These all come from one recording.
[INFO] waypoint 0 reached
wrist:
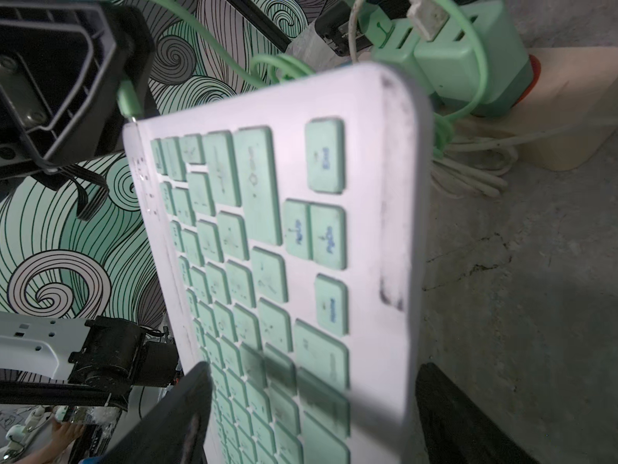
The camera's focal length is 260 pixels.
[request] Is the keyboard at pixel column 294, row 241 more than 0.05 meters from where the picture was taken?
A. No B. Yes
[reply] B
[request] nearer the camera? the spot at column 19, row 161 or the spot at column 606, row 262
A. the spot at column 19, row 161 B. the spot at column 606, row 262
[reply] B
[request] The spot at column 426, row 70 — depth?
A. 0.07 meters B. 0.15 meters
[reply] B
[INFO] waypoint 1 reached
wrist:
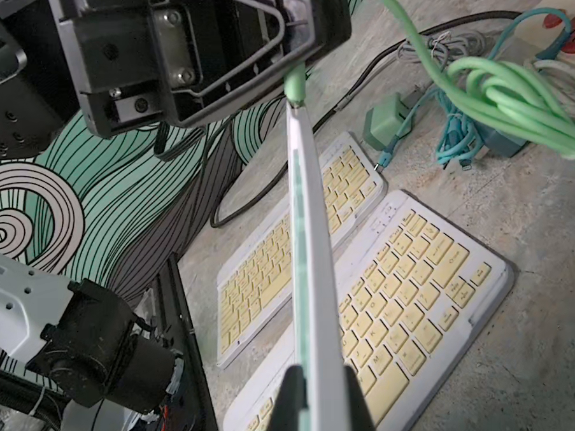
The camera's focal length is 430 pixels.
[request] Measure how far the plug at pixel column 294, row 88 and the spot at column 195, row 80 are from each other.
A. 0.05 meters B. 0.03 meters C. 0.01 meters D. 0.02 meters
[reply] A
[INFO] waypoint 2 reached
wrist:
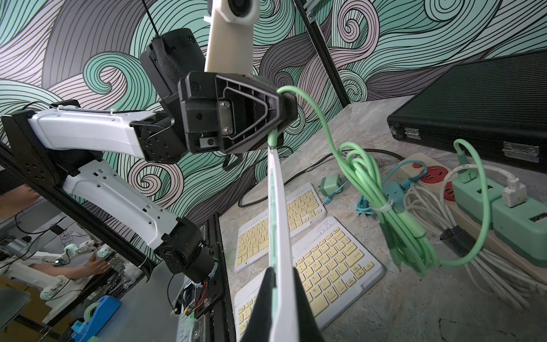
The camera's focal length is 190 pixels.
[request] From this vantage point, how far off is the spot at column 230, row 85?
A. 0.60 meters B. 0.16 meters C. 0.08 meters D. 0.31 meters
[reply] B
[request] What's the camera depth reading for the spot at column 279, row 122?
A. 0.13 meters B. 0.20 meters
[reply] A
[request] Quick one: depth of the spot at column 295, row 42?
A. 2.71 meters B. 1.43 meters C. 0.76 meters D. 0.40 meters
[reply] C
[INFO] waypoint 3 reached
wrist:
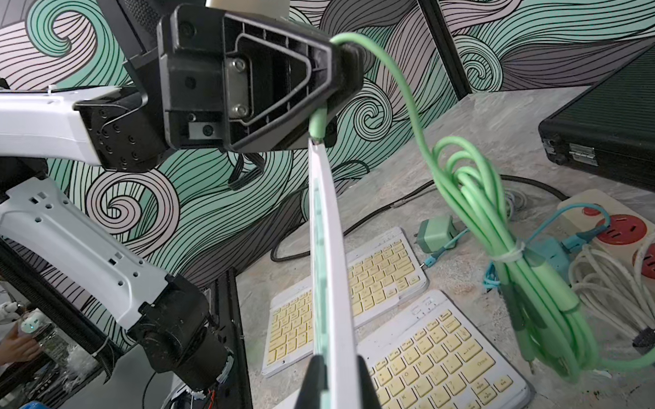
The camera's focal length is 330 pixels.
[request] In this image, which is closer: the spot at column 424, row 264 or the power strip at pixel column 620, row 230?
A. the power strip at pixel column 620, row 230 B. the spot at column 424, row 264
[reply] A
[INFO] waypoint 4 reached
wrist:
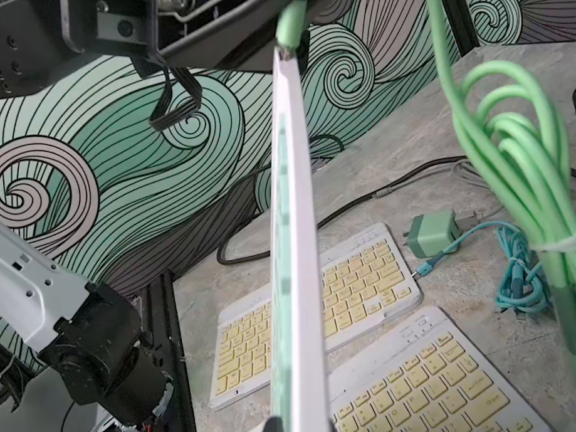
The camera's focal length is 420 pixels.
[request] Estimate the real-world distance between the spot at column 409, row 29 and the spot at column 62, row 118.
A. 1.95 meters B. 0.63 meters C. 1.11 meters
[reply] B
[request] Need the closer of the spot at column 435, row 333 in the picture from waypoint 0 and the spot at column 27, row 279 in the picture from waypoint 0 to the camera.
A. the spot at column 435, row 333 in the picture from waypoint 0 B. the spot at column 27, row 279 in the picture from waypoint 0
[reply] A
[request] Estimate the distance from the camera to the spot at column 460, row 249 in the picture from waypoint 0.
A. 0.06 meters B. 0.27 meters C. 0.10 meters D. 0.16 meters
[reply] D
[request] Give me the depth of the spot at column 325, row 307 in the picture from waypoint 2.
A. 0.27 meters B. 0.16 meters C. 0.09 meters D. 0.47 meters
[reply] A
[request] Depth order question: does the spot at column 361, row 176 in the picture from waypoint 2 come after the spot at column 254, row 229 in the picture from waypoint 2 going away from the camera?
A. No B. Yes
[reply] A
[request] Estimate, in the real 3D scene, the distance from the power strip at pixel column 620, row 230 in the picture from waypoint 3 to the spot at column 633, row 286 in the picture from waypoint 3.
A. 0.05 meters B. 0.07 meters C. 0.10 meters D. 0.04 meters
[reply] C
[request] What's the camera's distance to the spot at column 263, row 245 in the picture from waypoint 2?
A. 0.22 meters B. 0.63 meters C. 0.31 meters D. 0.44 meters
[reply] D
